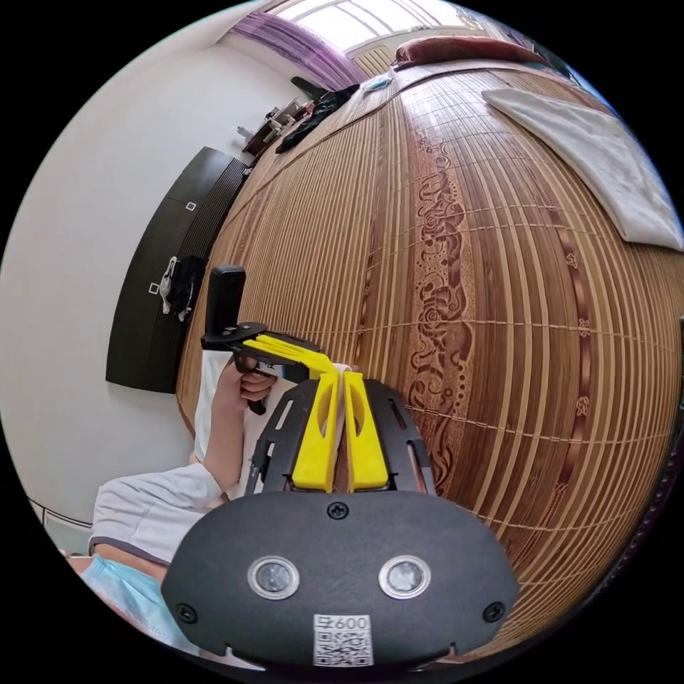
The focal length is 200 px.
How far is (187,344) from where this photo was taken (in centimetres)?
106.8

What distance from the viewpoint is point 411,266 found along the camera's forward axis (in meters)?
0.192

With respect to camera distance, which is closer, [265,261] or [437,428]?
[437,428]

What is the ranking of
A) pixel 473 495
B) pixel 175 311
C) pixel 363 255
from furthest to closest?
pixel 175 311 → pixel 363 255 → pixel 473 495

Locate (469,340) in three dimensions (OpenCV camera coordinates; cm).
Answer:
(10.0, -0.9, 14.3)

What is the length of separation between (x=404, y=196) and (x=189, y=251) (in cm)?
185.0

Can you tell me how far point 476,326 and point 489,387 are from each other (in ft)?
0.161

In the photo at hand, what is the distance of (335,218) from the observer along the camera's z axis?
0.307 meters

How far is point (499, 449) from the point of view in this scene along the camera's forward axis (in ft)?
0.363

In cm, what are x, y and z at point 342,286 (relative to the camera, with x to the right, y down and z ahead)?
(-0.2, -8.9, 26.5)

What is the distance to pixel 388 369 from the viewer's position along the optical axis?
194mm

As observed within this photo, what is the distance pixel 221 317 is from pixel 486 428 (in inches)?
12.29

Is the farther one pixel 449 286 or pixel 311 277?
pixel 311 277

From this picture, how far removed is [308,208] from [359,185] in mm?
144

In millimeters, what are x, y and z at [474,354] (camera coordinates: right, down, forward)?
(102, 2, 138)

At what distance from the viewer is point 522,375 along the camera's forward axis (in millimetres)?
109

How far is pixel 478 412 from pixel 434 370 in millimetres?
50

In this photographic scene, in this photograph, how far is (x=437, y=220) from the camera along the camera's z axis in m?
0.174

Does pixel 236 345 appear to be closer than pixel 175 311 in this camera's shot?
Yes

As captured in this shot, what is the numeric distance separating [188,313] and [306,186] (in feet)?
3.831

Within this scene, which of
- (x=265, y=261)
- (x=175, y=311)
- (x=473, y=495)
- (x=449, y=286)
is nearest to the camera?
(x=473, y=495)

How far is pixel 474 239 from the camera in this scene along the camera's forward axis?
0.476 ft

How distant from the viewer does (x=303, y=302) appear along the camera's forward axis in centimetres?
31.7
